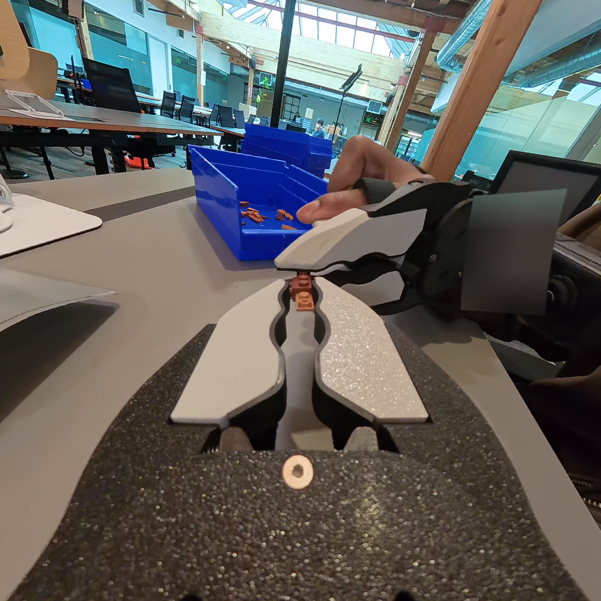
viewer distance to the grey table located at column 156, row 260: 32 cm.
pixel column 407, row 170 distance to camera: 19 cm.
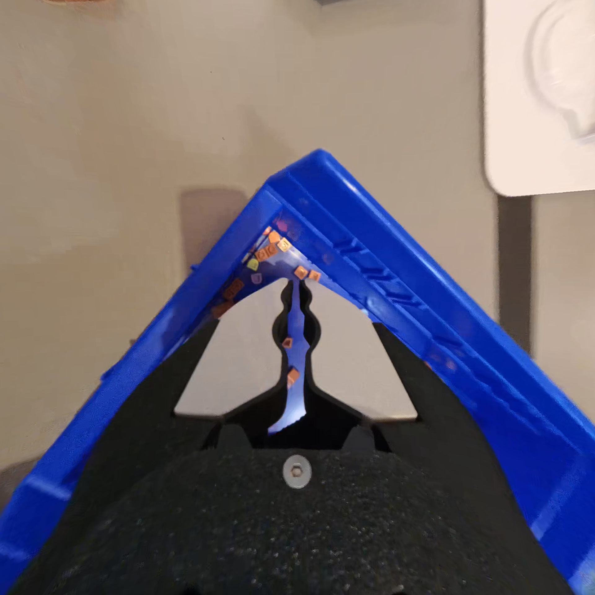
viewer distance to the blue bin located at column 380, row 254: 12 cm.
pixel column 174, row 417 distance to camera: 6 cm.
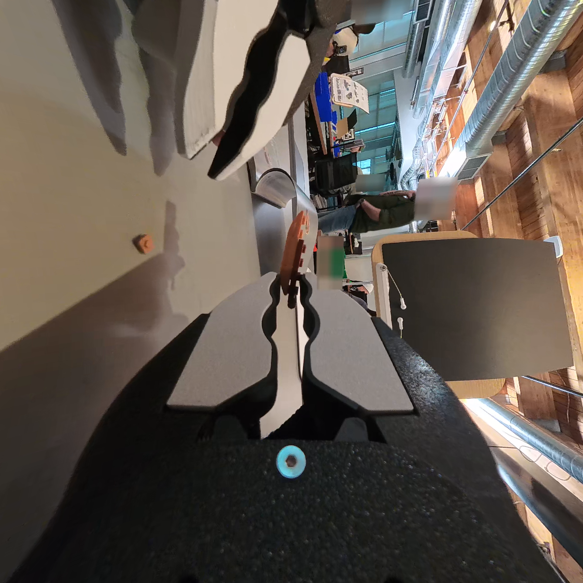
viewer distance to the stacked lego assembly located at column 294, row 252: 13 cm.
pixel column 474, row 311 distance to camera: 50 cm.
